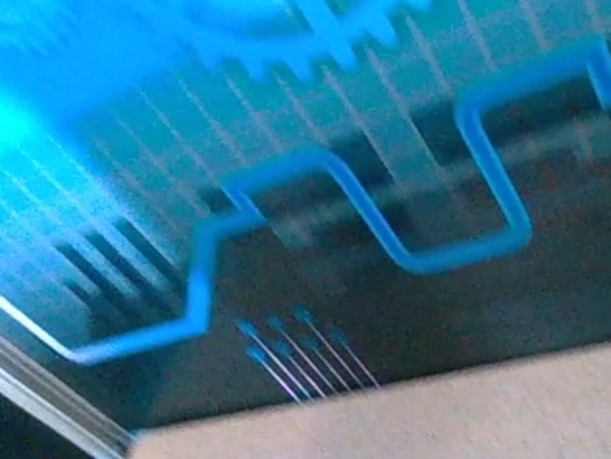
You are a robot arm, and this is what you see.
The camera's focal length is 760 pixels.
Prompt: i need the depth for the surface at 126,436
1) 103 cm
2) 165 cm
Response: 1) 103 cm

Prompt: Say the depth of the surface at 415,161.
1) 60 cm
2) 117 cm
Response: 1) 60 cm

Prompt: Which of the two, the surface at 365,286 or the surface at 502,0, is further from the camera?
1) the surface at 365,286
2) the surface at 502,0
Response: 1) the surface at 365,286

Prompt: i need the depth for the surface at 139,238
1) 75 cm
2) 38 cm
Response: 1) 75 cm

